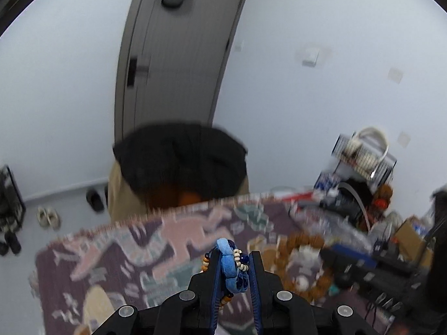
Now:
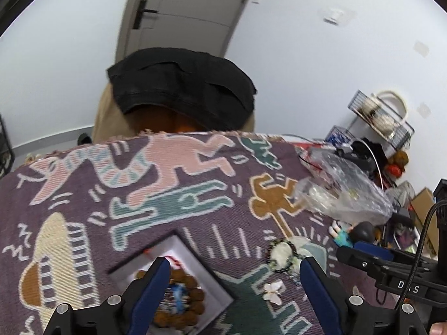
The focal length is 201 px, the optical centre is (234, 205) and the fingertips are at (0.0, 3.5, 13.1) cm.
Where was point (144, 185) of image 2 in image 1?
[163, 260]
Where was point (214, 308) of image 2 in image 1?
out of view
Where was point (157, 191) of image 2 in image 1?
[174, 264]
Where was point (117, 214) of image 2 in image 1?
[147, 286]
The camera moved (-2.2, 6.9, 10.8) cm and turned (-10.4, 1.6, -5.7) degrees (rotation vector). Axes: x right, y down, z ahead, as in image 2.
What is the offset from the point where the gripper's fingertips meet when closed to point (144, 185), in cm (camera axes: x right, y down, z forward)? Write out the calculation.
Same point in image 1: (163, 260)
Lens distortion: too large to triangulate
Depth ≈ 32.9 cm
Right of the camera ≈ -16.0 cm
Down from the camera ≈ -3.6 cm
From the fingertips = (right, down, depth) - fingertips = (-16.0, -3.6, 32.9) - (0.0, 3.5, 13.1) = (-16.0, -7.1, 19.8) cm
Between the fingers? no
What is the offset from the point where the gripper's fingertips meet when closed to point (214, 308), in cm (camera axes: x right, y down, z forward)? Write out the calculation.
Same point in image 1: out of view, so can't triangulate
Depth ≈ 23.0 cm
Right of the camera ≈ -2.5 cm
Down from the camera ≈ 13.1 cm
From the fingertips = (right, down, depth) - fingertips = (-2.5, 13.1, 23.0) - (0.0, 3.5, 13.1) = (-2.5, 9.6, 9.9) cm
Between the fingers? no
